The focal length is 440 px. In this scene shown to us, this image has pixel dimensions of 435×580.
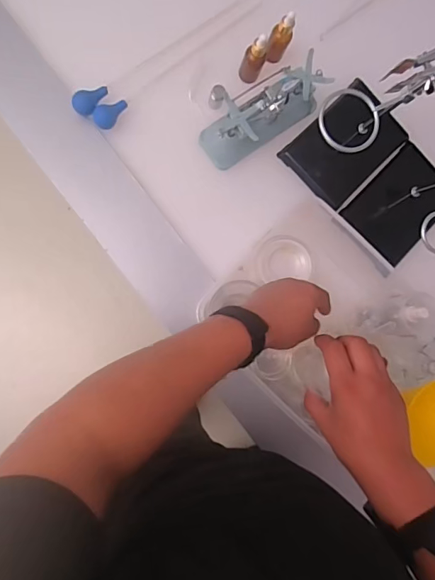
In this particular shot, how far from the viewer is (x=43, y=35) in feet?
2.22

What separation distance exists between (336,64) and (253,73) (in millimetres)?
159

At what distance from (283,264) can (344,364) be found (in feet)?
0.75

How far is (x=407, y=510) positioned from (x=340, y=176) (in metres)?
0.59

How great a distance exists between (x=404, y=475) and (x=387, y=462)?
0.065 ft

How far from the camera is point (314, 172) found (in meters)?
0.85

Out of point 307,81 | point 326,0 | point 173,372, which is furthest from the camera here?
point 326,0

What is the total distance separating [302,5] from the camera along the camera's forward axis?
76.6 cm

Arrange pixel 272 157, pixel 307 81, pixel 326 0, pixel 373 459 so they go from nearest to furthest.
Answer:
pixel 373 459, pixel 307 81, pixel 272 157, pixel 326 0

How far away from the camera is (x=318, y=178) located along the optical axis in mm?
853

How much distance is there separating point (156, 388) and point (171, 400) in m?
0.02

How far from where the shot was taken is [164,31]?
737mm

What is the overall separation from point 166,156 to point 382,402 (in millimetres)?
460

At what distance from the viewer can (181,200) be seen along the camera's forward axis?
67.3 centimetres

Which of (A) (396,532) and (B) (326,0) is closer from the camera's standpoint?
(A) (396,532)

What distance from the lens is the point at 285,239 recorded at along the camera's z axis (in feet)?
2.21

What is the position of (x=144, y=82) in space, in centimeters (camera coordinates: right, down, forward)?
(-11.0, -31.4, 66.9)

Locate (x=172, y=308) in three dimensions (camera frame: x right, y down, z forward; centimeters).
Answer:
(-6.7, 2.7, 65.7)

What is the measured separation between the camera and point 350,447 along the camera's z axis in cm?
45.1

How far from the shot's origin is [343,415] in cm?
45.9

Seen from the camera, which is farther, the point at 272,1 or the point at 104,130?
the point at 272,1

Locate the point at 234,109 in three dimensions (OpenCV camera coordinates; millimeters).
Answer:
(24, -250, 612)
